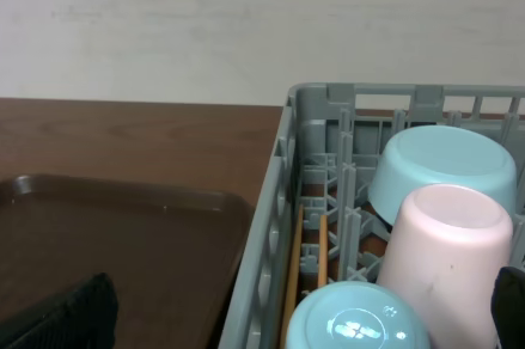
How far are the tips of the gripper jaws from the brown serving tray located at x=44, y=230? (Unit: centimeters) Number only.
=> 36
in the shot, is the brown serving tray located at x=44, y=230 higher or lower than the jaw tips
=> higher
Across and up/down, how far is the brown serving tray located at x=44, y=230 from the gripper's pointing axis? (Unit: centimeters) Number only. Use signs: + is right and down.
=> (-24, 14)
